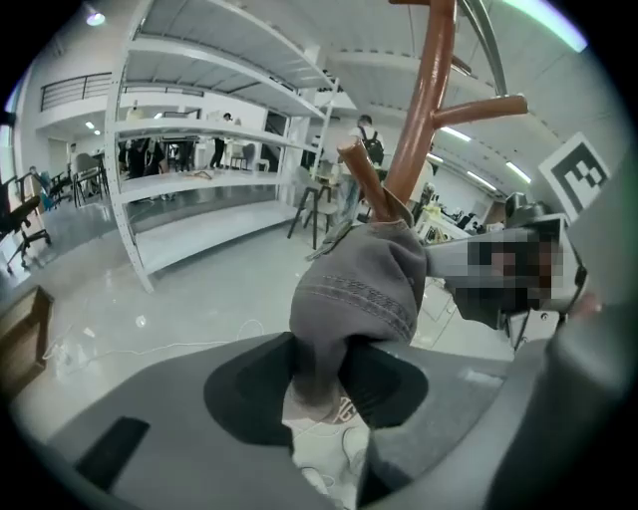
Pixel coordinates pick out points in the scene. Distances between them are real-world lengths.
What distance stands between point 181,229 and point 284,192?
1.545 metres

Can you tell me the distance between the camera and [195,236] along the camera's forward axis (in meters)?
1.030

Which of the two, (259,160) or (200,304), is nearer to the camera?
(200,304)

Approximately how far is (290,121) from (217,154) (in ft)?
9.366

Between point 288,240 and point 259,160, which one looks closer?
point 288,240

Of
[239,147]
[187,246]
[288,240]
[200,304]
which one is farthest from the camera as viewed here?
[239,147]

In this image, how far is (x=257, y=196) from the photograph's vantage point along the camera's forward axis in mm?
2015

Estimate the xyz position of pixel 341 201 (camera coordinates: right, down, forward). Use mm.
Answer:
(335, -823, 2168)

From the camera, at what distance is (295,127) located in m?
1.687

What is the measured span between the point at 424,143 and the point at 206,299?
1.125 metres

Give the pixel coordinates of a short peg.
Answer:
[361, 178]

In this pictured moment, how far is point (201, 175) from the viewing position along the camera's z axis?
86.4cm

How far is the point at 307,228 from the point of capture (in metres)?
2.115

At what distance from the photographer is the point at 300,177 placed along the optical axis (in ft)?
4.674

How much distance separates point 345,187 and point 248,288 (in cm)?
183.7

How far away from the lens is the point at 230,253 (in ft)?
4.027

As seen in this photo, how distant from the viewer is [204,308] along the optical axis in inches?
29.30

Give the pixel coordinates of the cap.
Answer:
(363, 284)

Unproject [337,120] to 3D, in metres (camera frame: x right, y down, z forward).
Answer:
(0.580, -4.322, 3.778)
